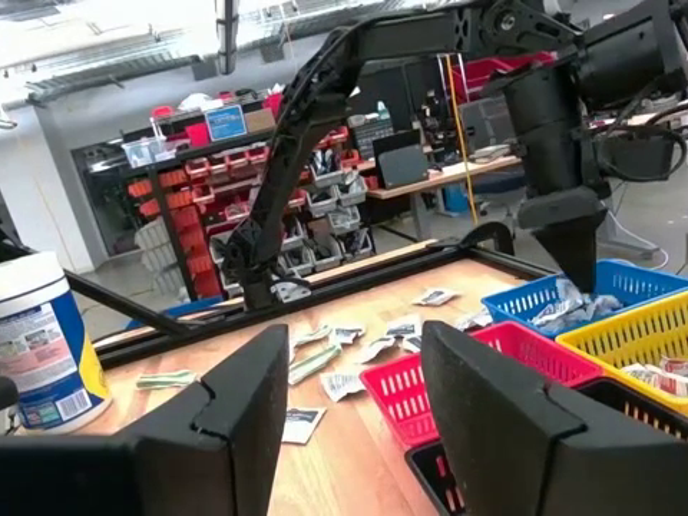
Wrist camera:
### How much farther into the scene does the spot at pixel (502, 185) lie than the spot at pixel (617, 406) (centimeters)?
about 298 cm

### Does the gap between the lens and the spot at pixel (248, 23) exceed 800 cm?
no

### What's the depth of the spot at pixel (383, 287) in this frame (centimeters)?
about 78 cm

### Based on this photo, what's the distance between the spot at pixel (617, 406) and the spot at pixel (248, 23) (centimeters)?
about 506 cm

